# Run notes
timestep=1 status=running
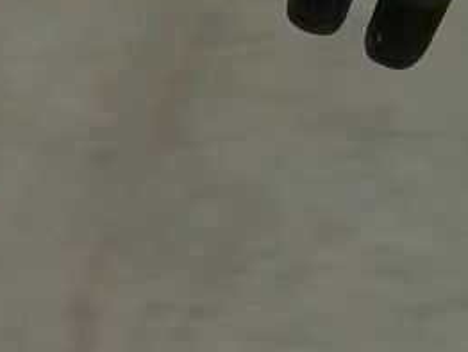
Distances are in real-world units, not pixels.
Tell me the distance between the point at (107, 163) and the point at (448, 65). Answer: About 32.2cm.
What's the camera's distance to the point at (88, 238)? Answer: About 69.7cm.
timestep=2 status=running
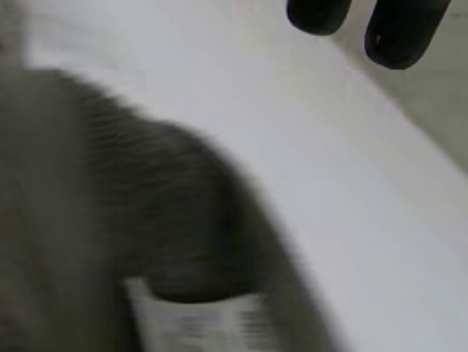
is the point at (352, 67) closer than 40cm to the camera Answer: No.
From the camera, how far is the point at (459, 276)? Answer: About 46.7cm.
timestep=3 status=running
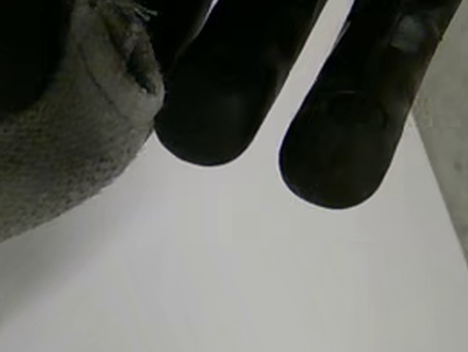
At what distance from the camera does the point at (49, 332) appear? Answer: About 21.7cm.
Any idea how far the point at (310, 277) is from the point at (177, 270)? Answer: About 11.3cm.
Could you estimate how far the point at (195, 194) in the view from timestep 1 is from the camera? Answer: About 68.1cm.
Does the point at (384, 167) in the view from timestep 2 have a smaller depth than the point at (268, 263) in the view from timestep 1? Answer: Yes.
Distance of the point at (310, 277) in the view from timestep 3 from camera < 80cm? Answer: Yes.
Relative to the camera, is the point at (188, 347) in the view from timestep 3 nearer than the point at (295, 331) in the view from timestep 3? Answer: Yes.
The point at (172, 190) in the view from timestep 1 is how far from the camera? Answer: About 68.4cm.
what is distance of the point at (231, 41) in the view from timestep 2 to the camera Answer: About 57.0cm.
